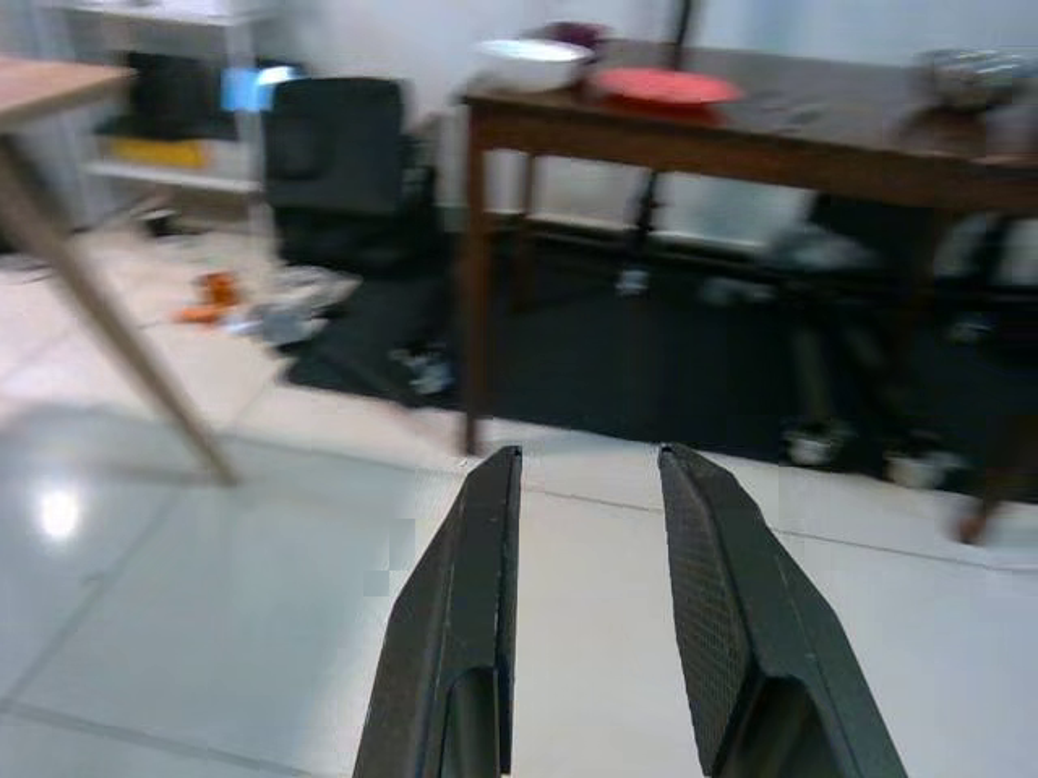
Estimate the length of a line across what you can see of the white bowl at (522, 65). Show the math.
Actual size ≈ 13.5 cm
Endpoints: (485, 65), (581, 65)
Apparent size = 581 - 485 = 96 px
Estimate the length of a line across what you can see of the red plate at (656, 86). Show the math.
Actual size ≈ 20.2 cm
Endpoints: (595, 79), (738, 97)
Apparent size = sqrt((738 - 595)^2 + (97 - 79)^2) = 144 px
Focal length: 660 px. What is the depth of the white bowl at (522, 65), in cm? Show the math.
Depth = focal length * actual size / apparent size = 660 * 13.5 / 96 = 92.8 cm
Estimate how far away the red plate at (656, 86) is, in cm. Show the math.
Depth = focal length * actual size / apparent size = 660 * 20.2 / 144 = 92.6 cm
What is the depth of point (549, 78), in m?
0.900
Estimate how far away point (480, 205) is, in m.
0.925
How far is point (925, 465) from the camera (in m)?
1.091
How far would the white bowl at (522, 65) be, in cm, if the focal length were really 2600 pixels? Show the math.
Depth = focal length * actual size / apparent size = 2600 * 13.5 / 96 = 365.6 cm
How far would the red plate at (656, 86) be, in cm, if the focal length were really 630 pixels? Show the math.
Depth = focal length * actual size / apparent size = 630 * 20.2 / 144 = 88.4 cm
